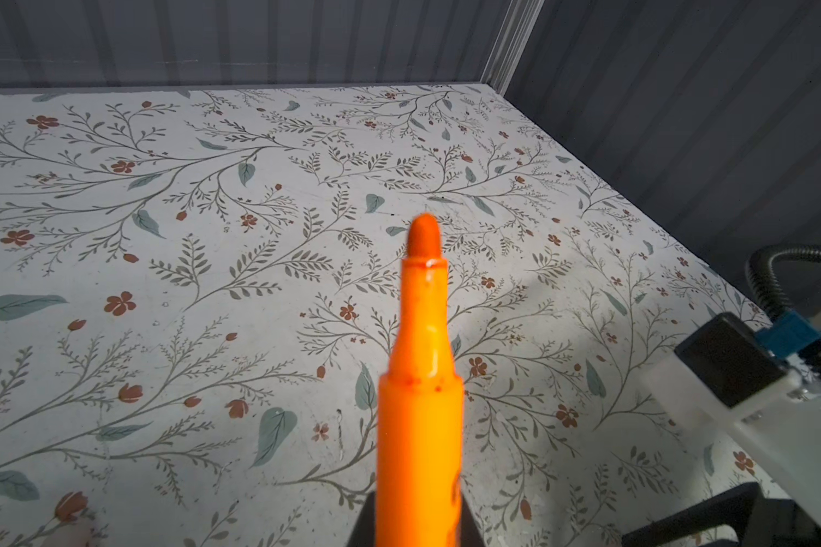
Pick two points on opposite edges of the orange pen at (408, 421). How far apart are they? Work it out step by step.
True size ≈ 1.4 cm
Opposite edges: (379, 421), (462, 422)
Size in pixels = sqrt((462 - 379)^2 + (422 - 421)^2) = 83 px
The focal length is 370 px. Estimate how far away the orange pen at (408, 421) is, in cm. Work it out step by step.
Depth = focal length * true size / size in pixels = 370 * 1.4 / 83 = 6.2 cm
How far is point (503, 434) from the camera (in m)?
0.26
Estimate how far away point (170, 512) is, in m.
0.18
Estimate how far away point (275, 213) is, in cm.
31.7
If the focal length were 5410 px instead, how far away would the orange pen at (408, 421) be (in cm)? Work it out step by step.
Depth = focal length * true size / size in pixels = 5410 * 1.4 / 83 = 91.3 cm
